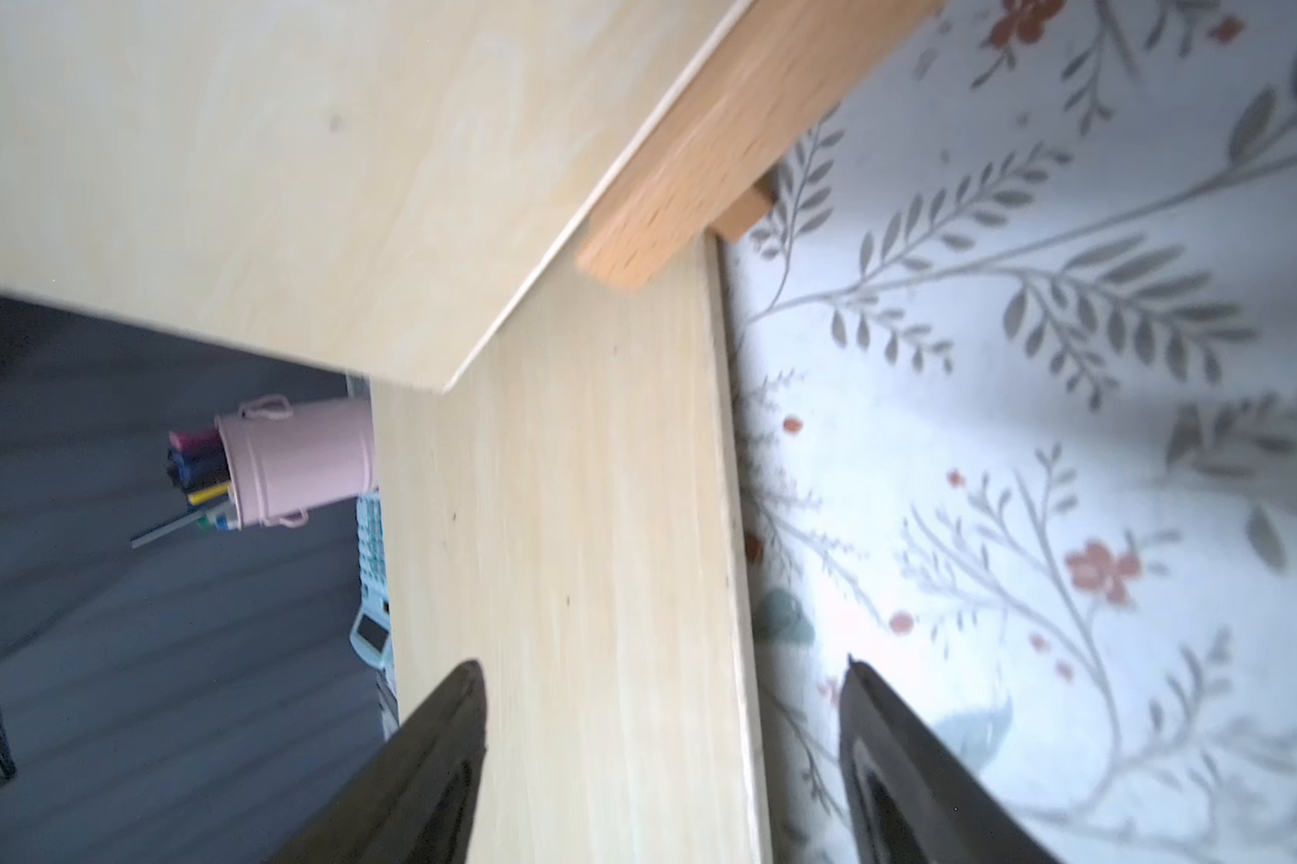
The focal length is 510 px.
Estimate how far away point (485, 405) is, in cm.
25.6
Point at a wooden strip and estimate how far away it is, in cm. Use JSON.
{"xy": [717, 139], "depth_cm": 10.2}
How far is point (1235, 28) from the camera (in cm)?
8.7
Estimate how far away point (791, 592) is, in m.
0.173
